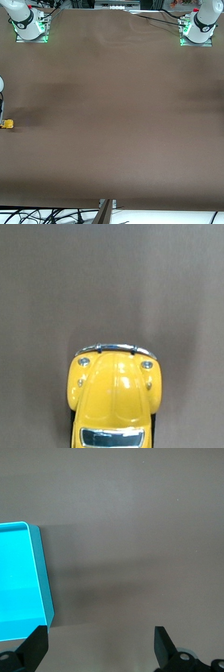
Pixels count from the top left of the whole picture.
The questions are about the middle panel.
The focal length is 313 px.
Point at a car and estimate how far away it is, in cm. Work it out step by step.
Pixel: (112, 438)
Endpoints: (71, 446), (152, 446)
Size in the image = 152 - 71 = 81 px
Physical size: about 3.8 cm
Depth = focal length * physical size / size in the image = 313 * 3.8 / 81 = 14.7 cm
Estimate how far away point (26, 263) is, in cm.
15.7
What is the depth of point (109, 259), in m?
0.158
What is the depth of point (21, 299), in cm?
15.9
